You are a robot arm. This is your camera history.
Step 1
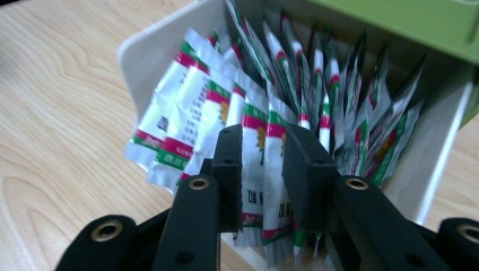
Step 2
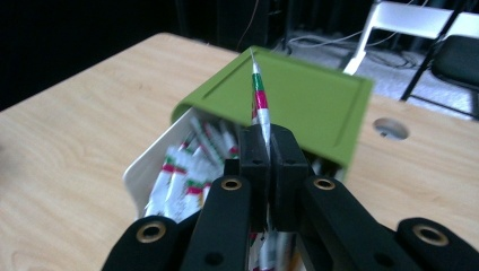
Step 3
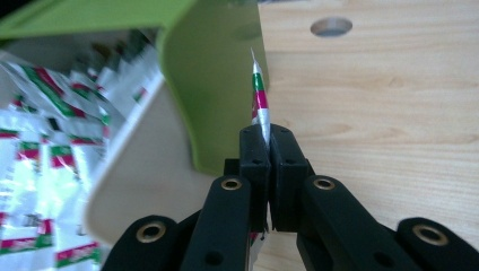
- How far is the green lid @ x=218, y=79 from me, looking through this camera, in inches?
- 5.5 inches.
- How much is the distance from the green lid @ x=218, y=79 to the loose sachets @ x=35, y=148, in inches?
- 4.5 inches.
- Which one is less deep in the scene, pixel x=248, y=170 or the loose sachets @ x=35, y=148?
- Pixel x=248, y=170.
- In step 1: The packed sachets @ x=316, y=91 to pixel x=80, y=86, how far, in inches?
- 9.6 inches.
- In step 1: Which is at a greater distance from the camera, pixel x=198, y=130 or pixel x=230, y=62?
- Pixel x=230, y=62.
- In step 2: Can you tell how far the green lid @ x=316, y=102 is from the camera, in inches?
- 8.4 inches.
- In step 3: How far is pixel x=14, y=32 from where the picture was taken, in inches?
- 5.5 inches.
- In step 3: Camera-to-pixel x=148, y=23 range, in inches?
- 4.1 inches.
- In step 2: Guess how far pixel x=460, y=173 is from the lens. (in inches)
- 12.4 inches.
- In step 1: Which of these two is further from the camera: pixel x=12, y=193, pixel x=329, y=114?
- Pixel x=12, y=193.
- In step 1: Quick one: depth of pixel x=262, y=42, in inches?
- 6.5 inches.
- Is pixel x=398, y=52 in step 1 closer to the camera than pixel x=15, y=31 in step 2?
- Yes.
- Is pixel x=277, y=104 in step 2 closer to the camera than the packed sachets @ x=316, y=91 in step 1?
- No.
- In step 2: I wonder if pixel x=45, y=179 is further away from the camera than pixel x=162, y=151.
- Yes.
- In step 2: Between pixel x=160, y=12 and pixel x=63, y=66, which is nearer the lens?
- Pixel x=63, y=66.
